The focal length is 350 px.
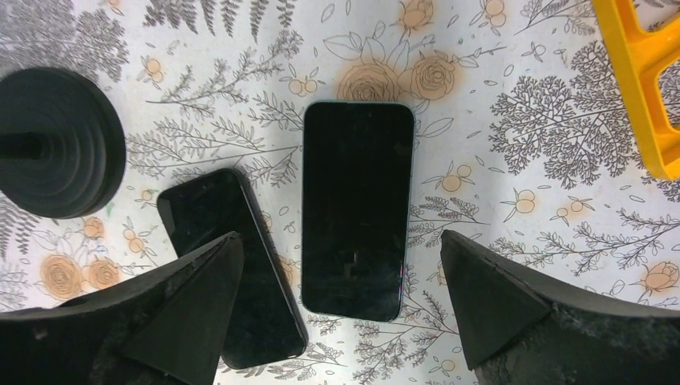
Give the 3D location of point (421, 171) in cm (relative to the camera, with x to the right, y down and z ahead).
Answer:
(5.1, -1.6, 22.5)

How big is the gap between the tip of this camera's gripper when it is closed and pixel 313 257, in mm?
94

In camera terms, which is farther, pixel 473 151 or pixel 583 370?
pixel 473 151

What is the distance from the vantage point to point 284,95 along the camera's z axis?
231mm

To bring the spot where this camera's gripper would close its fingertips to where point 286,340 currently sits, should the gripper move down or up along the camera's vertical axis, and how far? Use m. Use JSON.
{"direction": "down", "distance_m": 0.087}

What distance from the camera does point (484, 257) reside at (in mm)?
109

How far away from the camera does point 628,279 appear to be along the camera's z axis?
0.706ft

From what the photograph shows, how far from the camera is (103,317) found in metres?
0.064

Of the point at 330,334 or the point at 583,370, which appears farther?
the point at 330,334

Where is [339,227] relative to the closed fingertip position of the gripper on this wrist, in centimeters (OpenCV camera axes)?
(-0.2, 0.2, 8.2)

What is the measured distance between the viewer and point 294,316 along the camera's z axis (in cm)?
24.9

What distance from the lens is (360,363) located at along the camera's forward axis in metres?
0.255

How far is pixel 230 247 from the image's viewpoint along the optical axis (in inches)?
5.18

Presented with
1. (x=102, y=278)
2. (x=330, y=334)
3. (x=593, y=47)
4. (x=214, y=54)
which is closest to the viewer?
(x=593, y=47)

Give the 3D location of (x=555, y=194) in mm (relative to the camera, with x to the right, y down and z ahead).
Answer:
(132, -1, 214)

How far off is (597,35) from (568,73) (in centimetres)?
2.4

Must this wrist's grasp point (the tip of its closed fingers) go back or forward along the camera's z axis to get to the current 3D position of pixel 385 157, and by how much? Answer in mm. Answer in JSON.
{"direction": "forward", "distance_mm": 68}

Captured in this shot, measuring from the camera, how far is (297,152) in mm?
236

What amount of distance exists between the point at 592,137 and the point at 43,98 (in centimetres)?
36.8

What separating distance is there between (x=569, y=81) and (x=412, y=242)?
0.136m

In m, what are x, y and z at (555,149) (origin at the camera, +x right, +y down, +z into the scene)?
(0.129, -0.029, 0.210)

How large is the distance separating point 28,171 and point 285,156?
0.195 m

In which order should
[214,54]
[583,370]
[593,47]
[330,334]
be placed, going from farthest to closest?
[330,334], [214,54], [593,47], [583,370]

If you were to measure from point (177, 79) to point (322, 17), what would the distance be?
11.0 centimetres

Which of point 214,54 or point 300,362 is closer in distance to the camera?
point 214,54

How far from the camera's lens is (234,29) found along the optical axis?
9.04 inches

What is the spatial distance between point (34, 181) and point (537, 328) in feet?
1.079
